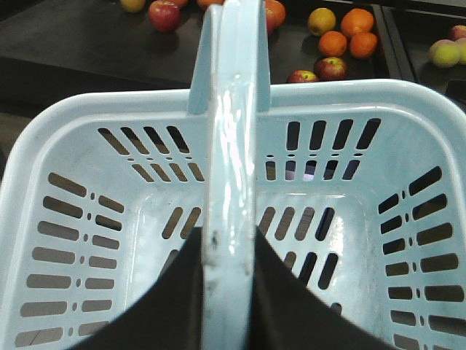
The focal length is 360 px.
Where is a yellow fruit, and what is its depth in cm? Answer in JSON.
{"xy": [321, 21], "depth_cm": 111.0}
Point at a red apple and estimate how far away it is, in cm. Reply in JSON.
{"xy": [164, 12], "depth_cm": 106.2}
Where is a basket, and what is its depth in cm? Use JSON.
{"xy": [353, 189], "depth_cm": 31.9}
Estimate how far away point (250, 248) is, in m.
0.092
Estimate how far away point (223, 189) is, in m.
0.098
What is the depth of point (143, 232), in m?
0.336
